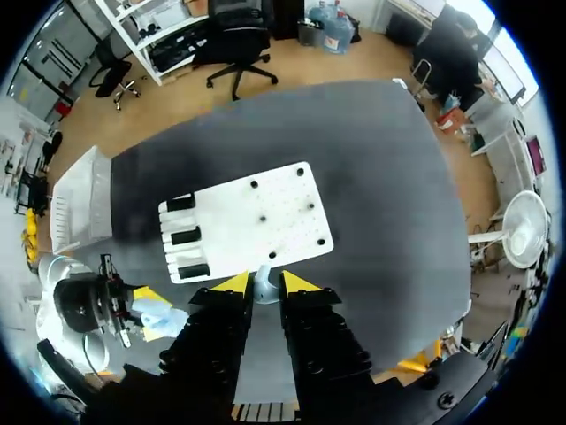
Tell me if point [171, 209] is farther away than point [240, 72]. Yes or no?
No.
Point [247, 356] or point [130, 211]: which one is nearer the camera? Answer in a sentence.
That's point [247, 356].
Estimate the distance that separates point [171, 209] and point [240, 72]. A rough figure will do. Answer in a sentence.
I'd say 1354 millimetres.
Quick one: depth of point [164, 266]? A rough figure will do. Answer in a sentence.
I'd estimate 309 millimetres.
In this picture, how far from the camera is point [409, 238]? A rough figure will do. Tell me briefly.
Roughly 286 millimetres.
